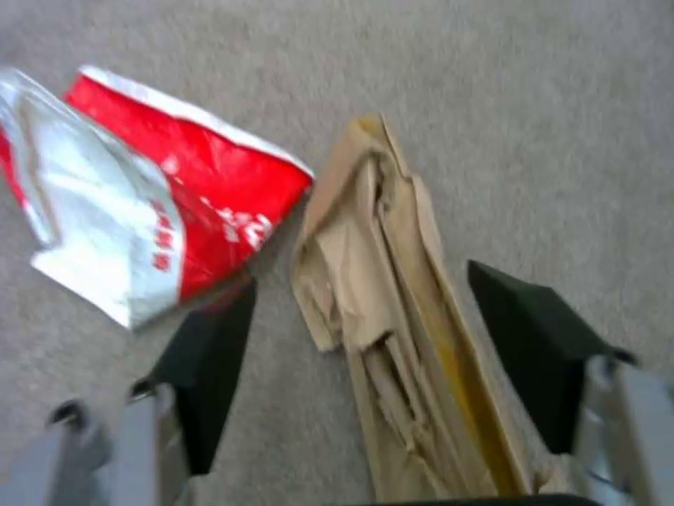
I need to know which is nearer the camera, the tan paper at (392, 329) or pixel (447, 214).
The tan paper at (392, 329).
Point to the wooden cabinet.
There isn't a wooden cabinet in this view.
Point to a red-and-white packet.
(155, 211)
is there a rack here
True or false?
False.
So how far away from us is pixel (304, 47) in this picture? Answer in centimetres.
24.4cm.
